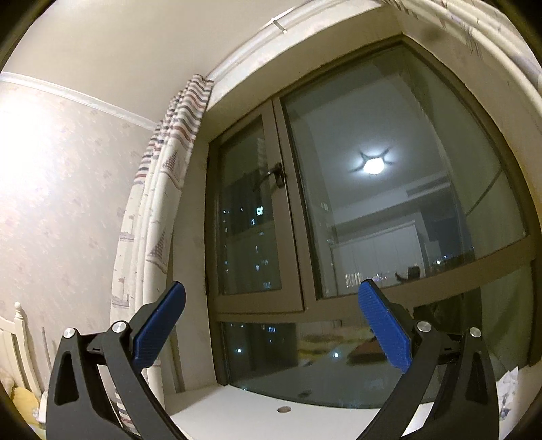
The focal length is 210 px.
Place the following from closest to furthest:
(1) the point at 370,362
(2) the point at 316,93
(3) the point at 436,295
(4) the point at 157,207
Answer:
(3) the point at 436,295
(1) the point at 370,362
(4) the point at 157,207
(2) the point at 316,93

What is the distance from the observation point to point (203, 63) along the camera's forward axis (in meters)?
1.150

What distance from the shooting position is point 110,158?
4.249ft

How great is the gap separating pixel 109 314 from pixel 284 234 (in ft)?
4.090

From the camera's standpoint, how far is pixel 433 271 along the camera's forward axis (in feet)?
1.654

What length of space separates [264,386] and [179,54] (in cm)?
208.0

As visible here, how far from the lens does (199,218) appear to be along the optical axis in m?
1.258

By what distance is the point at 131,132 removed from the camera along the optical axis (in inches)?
58.74

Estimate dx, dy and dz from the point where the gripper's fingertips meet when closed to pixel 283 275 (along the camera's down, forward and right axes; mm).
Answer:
(160, 688, 41)

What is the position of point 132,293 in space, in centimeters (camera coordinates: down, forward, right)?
(31.9, 80.1, -65.5)

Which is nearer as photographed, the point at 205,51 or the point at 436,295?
the point at 436,295

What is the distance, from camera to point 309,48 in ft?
2.625

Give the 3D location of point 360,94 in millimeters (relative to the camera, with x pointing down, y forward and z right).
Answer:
(-602, 785, 410)

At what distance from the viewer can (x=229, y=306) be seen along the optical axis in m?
0.981

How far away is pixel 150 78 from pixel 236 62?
72.5cm

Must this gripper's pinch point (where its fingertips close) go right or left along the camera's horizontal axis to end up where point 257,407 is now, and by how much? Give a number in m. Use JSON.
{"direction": "left", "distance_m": 0.061}

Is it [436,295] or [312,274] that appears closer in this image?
[436,295]

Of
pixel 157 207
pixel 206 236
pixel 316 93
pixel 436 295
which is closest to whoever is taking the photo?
pixel 436 295

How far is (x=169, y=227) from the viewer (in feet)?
2.787

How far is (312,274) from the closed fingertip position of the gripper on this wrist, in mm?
648

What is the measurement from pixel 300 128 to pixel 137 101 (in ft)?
4.958

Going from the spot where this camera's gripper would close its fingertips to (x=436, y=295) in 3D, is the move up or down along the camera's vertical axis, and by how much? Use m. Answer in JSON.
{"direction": "down", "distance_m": 0.166}

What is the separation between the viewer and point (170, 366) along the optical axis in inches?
31.45

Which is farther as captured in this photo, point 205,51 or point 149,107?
point 149,107

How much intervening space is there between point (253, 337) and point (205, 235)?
0.664 meters

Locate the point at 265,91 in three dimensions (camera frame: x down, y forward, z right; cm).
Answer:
(-79.7, 108.7, -3.9)

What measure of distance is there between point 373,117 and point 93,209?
1.775 metres
